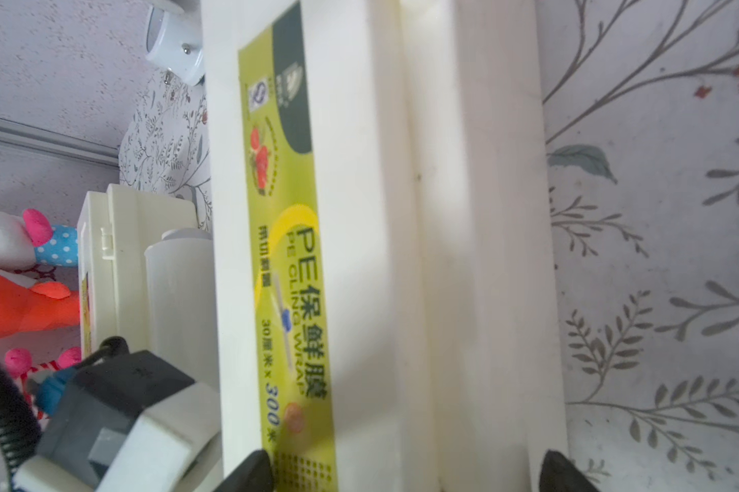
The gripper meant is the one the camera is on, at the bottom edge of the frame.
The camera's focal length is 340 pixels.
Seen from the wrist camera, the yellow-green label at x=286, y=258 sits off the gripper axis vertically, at 2 in up.
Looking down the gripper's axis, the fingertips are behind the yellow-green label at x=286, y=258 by 1 in.
